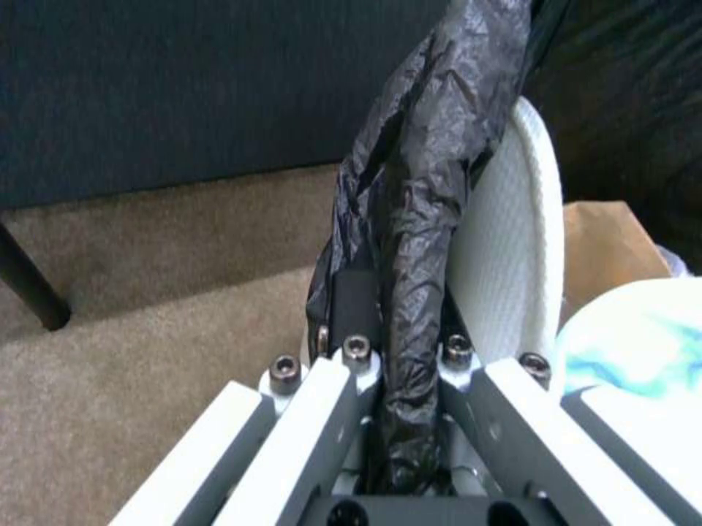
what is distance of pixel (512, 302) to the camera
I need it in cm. About 12.4 cm.
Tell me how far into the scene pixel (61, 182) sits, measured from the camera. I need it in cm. About 25.5 cm.
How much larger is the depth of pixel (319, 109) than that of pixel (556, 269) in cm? About 19.5 cm.
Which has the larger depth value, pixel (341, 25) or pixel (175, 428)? Pixel (175, 428).
